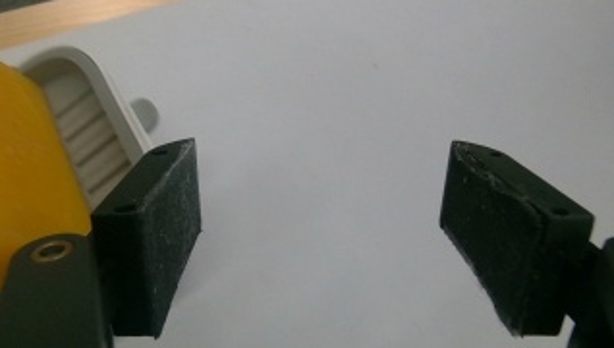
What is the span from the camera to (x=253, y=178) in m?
0.250

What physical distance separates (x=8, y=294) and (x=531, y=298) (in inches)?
3.44

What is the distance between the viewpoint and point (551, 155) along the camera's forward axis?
30.0 cm

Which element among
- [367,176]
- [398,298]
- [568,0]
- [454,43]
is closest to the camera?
[398,298]

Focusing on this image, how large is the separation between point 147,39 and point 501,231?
0.928ft

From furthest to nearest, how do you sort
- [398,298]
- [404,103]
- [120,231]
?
[404,103]
[398,298]
[120,231]

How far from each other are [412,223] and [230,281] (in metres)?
0.112

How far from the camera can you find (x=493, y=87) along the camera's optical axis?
0.329 metres

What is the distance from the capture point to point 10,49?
272 mm

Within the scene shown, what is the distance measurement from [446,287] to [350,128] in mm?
117

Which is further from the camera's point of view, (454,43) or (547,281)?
(454,43)

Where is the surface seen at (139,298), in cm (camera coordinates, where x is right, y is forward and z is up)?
(-3.1, 7.7, -2.3)

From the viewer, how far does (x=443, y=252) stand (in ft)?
0.802

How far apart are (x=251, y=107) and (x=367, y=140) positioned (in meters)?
0.080

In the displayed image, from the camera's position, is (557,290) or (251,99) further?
(251,99)

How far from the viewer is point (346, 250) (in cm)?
23.5

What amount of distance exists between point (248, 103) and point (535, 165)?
0.202 m

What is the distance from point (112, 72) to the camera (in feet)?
0.905

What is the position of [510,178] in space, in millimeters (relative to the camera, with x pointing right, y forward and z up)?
(42, 87, -1)

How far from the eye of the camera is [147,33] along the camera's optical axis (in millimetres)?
300

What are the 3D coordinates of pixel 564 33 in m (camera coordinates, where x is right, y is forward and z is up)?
(0.233, 0.385, 0.127)

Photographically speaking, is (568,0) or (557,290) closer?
(557,290)

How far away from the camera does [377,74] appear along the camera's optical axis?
0.316 metres
